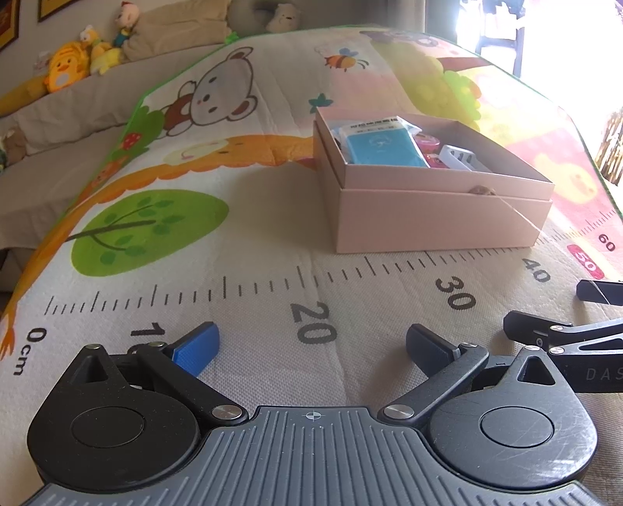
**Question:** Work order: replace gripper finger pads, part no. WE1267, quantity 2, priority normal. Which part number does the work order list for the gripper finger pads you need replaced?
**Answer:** The work order lists part number WE1267.

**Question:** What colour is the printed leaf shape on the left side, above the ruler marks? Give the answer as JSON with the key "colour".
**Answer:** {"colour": "green"}

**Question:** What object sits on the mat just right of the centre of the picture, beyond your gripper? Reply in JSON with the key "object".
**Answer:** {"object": "open box with small items inside"}

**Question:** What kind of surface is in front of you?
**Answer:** It is a children's play mat printed with cartoon animals, plants and a ruler scale.

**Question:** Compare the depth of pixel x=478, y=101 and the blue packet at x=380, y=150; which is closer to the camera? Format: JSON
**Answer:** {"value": "blue packet at x=380, y=150"}

